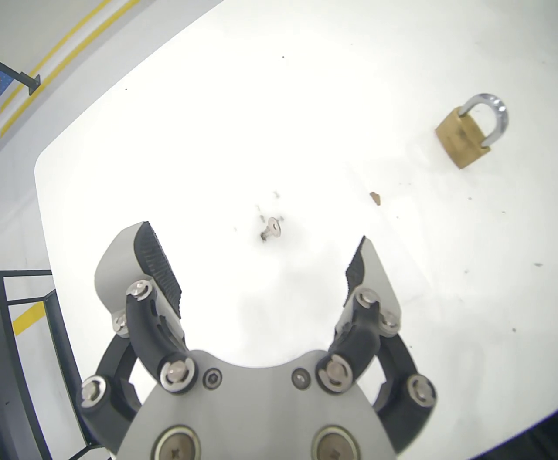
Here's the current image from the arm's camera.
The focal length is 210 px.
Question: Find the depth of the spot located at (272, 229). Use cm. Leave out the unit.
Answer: 21.7

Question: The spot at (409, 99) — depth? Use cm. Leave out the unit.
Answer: 20.1

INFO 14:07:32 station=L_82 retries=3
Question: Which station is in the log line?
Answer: L_82

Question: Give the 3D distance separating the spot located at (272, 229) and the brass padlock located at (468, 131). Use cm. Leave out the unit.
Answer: 18.6

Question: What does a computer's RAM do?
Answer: Holds data in use temporarily

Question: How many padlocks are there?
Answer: There is one padlock.

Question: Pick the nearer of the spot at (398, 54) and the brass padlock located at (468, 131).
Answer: brass padlock located at (468, 131)

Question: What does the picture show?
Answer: A robot gripper is held open over a white table with a brass padlock, a small metallic-looking item and a few scattered specks on it.

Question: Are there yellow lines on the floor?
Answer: Yes, there are yellow lines on the floor.

